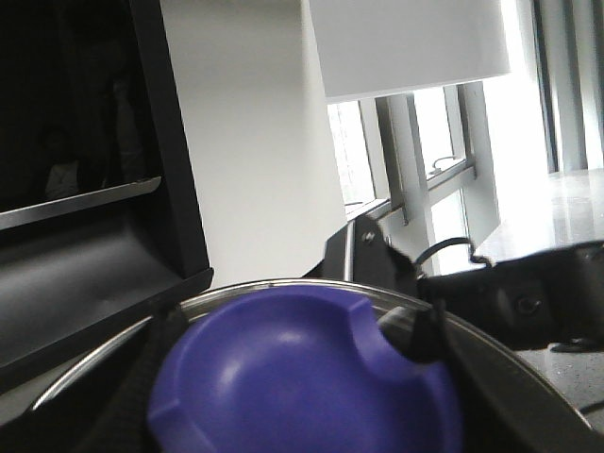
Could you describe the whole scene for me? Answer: The view is strongly tilted, with a rounded purple-blue object close to the camera at the bottom and a curved, pale-edged rim around it. Black mechanical parts reach in from the right over a speckled grey surface. Behind them are a dark shelf-like structure on the left, white panels and bright window-like openings.
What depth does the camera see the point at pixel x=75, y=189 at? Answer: Somewhere near 404 mm.
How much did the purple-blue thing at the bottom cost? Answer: I can't tell its price from the photo.
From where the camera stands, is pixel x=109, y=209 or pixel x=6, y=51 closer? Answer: It looks like pixel x=6, y=51 is nearer.
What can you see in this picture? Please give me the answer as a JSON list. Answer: ["rounded purple-blue object", "curved rim with a pale edge", "black mechanical parts", "dark shelf-like structure", "white panels", "bright window-like openings", "speckled grey surface"]
